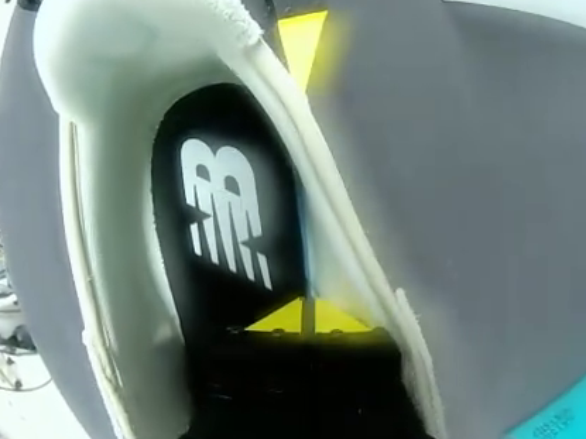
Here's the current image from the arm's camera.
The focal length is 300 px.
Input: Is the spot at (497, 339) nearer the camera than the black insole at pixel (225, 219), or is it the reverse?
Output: black insole at pixel (225, 219)
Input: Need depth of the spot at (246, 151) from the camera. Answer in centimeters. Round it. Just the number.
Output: 11
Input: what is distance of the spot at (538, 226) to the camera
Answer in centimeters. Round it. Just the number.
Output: 15
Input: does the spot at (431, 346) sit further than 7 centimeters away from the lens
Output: yes
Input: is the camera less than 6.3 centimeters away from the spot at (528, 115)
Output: no
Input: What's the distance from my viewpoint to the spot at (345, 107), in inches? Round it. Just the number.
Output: 6
